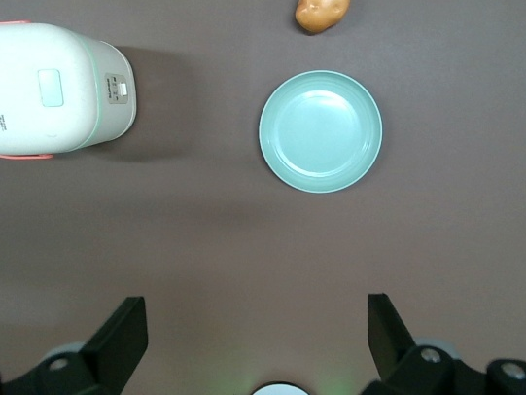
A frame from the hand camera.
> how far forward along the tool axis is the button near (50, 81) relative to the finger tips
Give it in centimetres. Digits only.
30.9
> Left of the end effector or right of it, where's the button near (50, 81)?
left
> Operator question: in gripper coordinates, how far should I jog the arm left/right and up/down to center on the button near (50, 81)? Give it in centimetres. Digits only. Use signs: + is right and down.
[-27.5, -11.2]
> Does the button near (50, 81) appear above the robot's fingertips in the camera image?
yes
